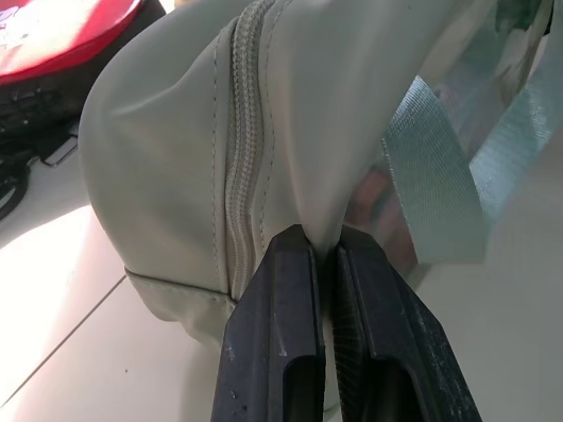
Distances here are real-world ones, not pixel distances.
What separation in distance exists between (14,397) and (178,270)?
15.3cm

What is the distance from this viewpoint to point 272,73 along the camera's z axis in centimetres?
8.9

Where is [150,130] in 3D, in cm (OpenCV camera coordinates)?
(-3.3, -2.0, 10.6)

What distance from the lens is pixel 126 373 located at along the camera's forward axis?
21.3cm

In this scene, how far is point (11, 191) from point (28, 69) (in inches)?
3.57

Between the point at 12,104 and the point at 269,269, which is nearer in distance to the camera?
the point at 269,269

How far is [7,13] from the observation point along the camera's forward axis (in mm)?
356

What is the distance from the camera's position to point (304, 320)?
0.064 metres

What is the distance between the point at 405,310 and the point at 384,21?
5.6 cm

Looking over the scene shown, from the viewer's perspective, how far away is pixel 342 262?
0.080 m

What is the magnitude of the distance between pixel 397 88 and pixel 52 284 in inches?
9.71

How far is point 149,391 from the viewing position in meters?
0.205

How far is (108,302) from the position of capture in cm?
24.1

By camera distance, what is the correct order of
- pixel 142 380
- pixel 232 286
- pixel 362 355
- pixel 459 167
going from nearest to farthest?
pixel 362 355 → pixel 459 167 → pixel 232 286 → pixel 142 380

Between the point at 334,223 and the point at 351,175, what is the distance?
11mm

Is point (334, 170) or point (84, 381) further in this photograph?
point (84, 381)

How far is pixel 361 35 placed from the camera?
0.274 feet

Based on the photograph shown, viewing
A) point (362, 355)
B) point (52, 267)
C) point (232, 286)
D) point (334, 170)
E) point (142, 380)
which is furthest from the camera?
point (52, 267)

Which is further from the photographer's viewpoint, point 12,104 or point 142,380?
point 12,104

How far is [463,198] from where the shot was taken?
0.113 meters

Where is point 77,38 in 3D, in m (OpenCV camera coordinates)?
(-0.154, -0.129, 0.309)

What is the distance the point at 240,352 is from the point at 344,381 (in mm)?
21

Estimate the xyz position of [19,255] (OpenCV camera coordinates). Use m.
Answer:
(-0.173, 0.030, 0.271)
